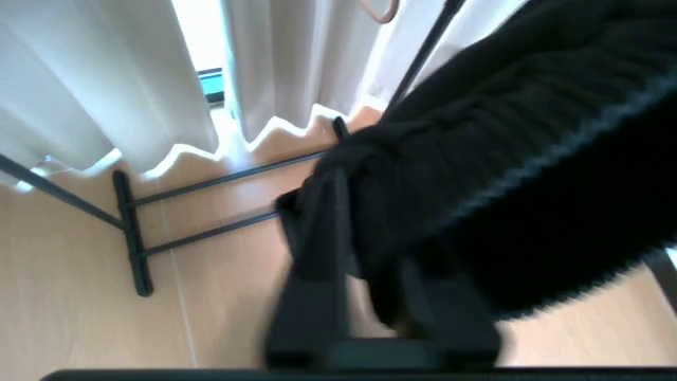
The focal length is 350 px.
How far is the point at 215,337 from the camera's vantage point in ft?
3.348

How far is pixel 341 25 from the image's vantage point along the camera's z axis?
0.888m

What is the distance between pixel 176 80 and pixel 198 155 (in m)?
0.394

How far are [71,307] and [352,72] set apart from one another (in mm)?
1059

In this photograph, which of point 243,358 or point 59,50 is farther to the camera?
point 243,358

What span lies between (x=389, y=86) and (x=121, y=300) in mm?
1098

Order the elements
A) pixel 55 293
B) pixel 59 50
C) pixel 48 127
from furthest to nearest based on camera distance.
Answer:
pixel 55 293 → pixel 48 127 → pixel 59 50

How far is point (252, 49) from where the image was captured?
788mm

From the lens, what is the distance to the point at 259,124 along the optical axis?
1131 millimetres

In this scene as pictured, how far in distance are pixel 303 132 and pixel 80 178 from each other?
2.391ft

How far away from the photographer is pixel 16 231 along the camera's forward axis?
102.3 cm

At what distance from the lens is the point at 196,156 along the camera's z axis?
117.6 cm

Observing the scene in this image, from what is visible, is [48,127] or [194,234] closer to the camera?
[48,127]

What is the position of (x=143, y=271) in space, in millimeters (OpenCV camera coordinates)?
(-570, 241, 1022)

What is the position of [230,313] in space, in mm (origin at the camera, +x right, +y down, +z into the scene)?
(-320, 373, 1046)

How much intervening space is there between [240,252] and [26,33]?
73.4 cm

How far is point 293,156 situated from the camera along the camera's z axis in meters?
1.235

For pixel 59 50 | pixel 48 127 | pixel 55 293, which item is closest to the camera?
pixel 59 50

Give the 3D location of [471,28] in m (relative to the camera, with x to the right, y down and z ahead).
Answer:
(0.408, -0.489, 1.044)

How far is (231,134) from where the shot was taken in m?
1.219

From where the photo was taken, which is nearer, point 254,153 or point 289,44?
point 289,44

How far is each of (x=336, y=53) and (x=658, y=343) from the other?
149.7 cm

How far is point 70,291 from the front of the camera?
0.992 meters
